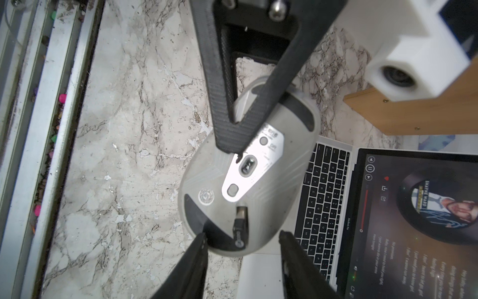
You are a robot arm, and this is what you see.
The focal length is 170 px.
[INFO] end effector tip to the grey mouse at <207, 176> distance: 4.3 cm
